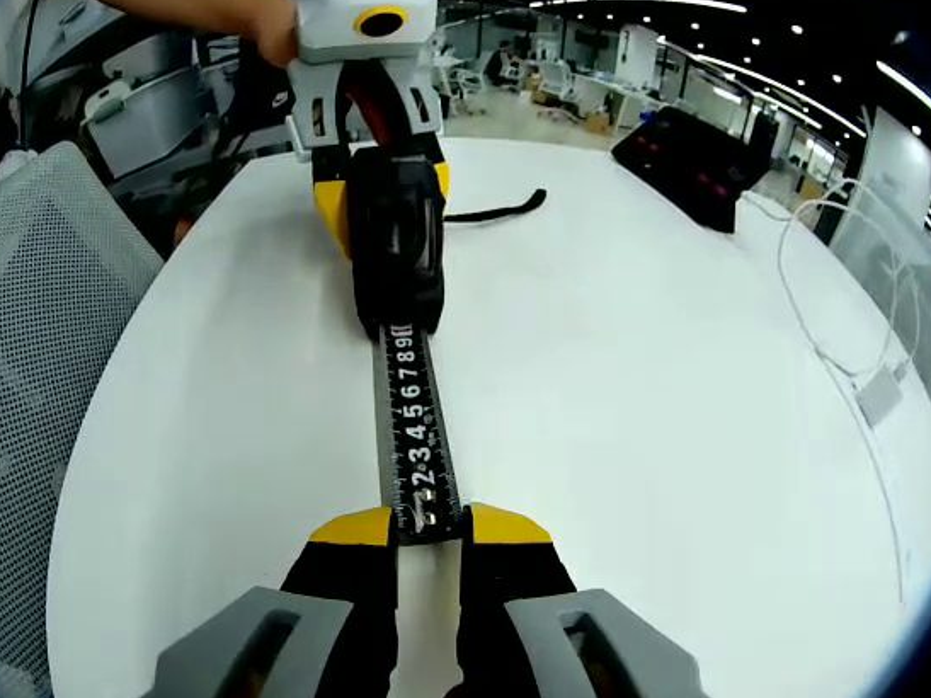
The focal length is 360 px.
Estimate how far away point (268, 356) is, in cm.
17.7
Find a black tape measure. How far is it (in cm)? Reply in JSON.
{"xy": [424, 499], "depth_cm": 11.4}
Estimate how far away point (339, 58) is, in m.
0.17
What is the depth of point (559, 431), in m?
0.15
